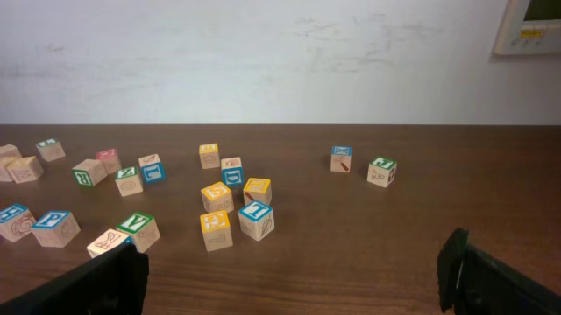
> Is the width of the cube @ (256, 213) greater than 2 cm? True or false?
True.
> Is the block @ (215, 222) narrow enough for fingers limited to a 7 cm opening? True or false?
True.
